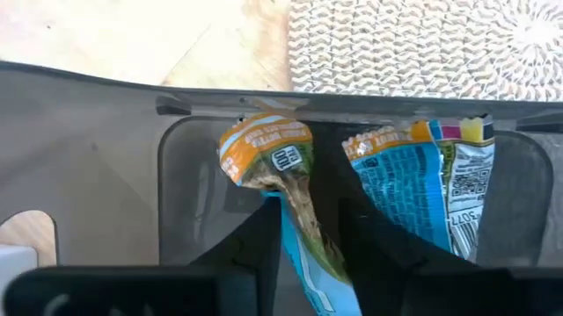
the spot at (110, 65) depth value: 14.5 cm.
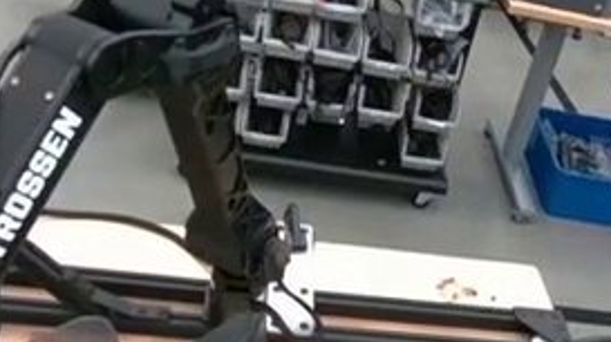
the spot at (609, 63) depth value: 389.3 cm.
